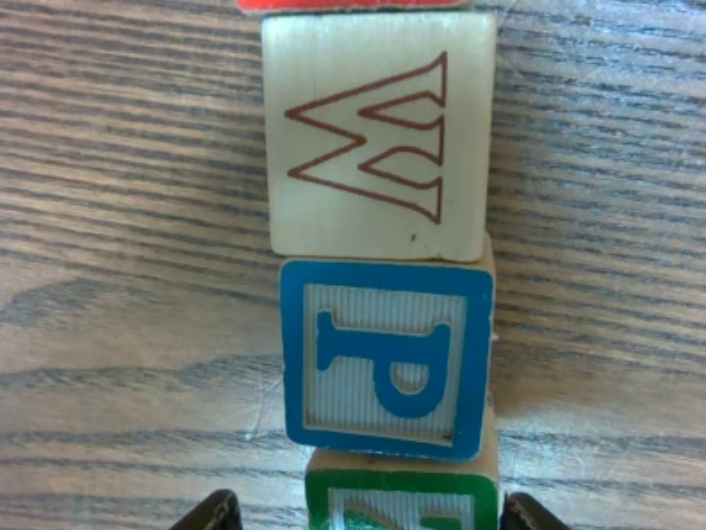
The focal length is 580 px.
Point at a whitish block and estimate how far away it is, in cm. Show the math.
Position in the image: (378, 79)
Edges: (266, 137), (489, 137)
Span in pixels = 489 - 266 = 223 px
True span ≈ 2.9 cm
Depth = focal length * true span / span in pixels = 580 * 2.9 / 223 = 7.5 cm
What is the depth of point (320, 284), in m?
0.081
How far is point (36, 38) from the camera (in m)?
0.107
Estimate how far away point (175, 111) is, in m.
0.107
